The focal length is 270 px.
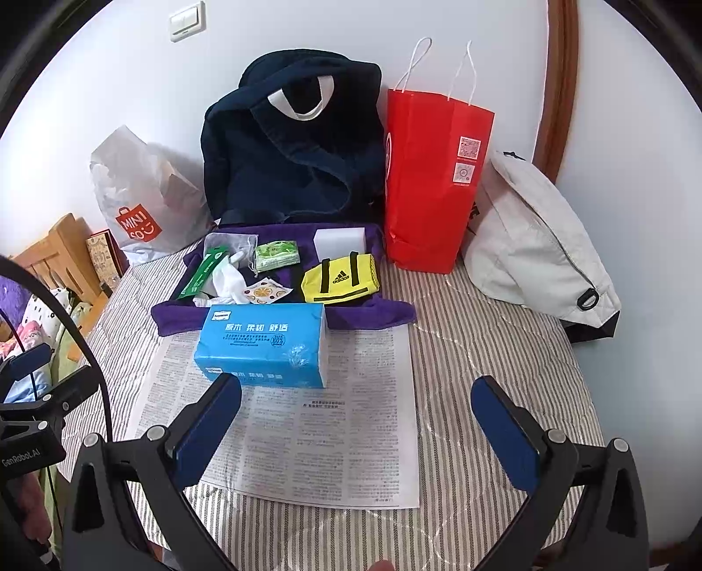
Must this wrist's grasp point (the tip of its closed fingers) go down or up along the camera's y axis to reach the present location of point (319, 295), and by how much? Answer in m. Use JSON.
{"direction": "up", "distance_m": 0.041}

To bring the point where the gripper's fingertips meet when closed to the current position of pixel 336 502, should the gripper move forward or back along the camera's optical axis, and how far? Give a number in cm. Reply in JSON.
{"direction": "forward", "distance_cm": 8.7}

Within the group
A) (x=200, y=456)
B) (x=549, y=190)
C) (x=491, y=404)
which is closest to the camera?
(x=200, y=456)

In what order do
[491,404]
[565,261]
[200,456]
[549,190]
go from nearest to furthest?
[200,456], [491,404], [565,261], [549,190]

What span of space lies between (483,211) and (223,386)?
0.44 metres

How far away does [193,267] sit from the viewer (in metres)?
0.42

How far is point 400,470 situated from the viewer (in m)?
0.24

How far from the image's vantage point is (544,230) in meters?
0.28

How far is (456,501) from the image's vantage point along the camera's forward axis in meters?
0.21

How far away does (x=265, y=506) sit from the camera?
21.3cm

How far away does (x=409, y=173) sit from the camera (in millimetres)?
330

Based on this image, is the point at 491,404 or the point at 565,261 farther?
the point at 565,261

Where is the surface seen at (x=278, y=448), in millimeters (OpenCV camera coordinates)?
(-85, 165, 258)

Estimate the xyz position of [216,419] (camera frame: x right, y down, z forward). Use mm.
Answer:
(-51, 44, 83)

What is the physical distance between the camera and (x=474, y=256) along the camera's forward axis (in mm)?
407

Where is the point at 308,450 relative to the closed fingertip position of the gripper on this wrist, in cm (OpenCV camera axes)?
(-5.2, 12.8, 12.8)

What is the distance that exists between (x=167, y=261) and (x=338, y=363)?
1.503ft

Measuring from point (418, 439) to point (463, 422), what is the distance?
0.06 m

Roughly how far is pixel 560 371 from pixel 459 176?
0.32 meters

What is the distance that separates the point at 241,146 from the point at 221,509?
0.60 metres

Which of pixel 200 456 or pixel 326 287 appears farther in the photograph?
pixel 326 287

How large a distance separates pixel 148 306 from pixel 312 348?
374mm

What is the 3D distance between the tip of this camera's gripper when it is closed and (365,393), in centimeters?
19.3

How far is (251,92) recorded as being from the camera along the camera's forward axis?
1.006ft

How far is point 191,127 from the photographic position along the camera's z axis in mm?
452

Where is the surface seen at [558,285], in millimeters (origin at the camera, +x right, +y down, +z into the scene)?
(274, -19, 291)

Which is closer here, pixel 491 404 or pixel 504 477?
pixel 491 404
